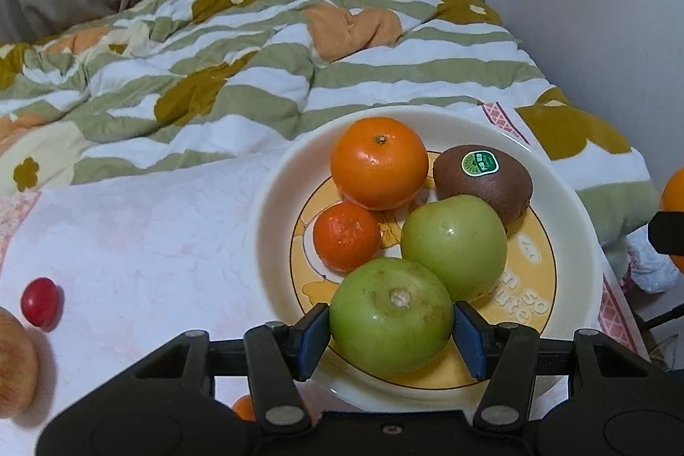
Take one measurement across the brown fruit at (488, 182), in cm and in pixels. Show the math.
Actual span ≈ 6.3 cm
Endpoints: (434, 160), (530, 199)
Span in the image = √((530 − 434)² + (199 − 160)²) = 104 px
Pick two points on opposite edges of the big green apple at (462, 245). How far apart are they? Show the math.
Actual span ≈ 5.3 cm
Endpoints: (418, 207), (499, 277)
Span in the image = √((499 − 418)² + (277 − 207)²) = 107 px
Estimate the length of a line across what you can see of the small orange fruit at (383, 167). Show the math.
Actual span ≈ 5.4 cm
Endpoints: (342, 135), (416, 192)
Span in the image = √((416 − 342)² + (192 − 135)²) = 93 px
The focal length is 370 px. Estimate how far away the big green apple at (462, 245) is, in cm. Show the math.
Depth = focal length × actual span ÷ span in the image = 370 × 5.3 ÷ 107 = 18.3 cm
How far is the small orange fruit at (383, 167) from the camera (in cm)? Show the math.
Depth = focal length × actual span ÷ span in the image = 370 × 5.4 ÷ 93 = 21.5 cm
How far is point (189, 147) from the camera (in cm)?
44.7
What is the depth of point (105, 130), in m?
0.483
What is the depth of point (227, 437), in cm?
5.1
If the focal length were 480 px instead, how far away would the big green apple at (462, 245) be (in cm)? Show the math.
Depth = focal length × actual span ÷ span in the image = 480 × 5.3 ÷ 107 = 23.8 cm
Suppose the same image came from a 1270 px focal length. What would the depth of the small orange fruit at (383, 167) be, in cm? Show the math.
Depth = focal length × actual span ÷ span in the image = 1270 × 5.4 ÷ 93 = 73.7 cm
